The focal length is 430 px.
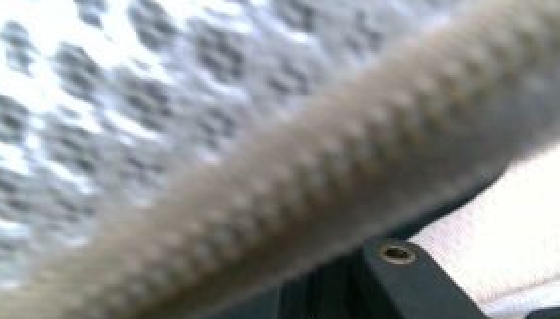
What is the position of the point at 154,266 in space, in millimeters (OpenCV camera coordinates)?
(-15, 13, 50)

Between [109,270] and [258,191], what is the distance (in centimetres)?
2.0

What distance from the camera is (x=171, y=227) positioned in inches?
1.92

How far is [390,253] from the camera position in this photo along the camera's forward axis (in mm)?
78

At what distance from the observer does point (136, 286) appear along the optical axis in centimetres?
5.0

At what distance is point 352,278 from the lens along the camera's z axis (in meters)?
0.080

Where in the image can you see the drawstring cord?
[325, 180]

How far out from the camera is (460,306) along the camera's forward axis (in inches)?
2.43

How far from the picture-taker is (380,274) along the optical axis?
0.228ft

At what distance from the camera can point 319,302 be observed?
0.086 metres

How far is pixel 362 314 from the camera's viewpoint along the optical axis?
0.079 meters

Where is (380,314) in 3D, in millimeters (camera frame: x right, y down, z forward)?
(16, 25, 66)
